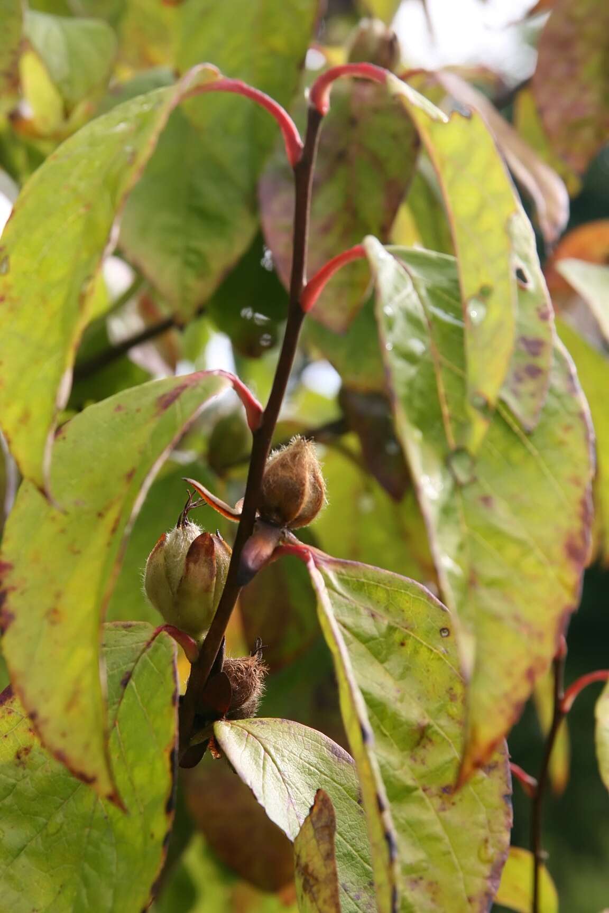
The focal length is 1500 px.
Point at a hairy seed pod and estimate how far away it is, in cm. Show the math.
Pixel: (187, 577)
Edges: (184, 630), (191, 523)
Span in pixels = √((191 - 184)² + (630 - 523)²) = 107 px
Real span ≈ 1.9 cm
Distance = focal length × real span / span in pixels = 1500 × 1.9 / 107 = 26.6 cm
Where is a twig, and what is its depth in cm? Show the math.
Pixel: (262, 431)
Edges: (180, 755), (321, 116)
Span in pixels = √((321 - 180)² + (755 - 116)²) = 654 px
Real span ≈ 11.3 cm
Distance = focal length × real span / span in pixels = 1500 × 11.3 / 654 = 25.9 cm
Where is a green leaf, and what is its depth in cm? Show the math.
Pixel: (488, 495)
Edges: (429, 254), (517, 718)
Span in pixels = √((517 - 429)² + (718 - 254)²) = 472 px
Real span ≈ 6.9 cm
Distance = focal length × real span / span in pixels = 1500 × 6.9 / 472 = 21.9 cm
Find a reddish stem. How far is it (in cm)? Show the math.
Pixel: (267, 106)
Edges: (221, 77), (302, 145)
Span in pixels = √((302 - 221)² + (145 - 77)²) = 106 px
Real span ≈ 1.9 cm
Distance = focal length × real span / span in pixels = 1500 × 1.9 / 106 = 26.9 cm
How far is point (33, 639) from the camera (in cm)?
22.1
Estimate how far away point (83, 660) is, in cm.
21.6
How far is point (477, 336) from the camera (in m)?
0.219
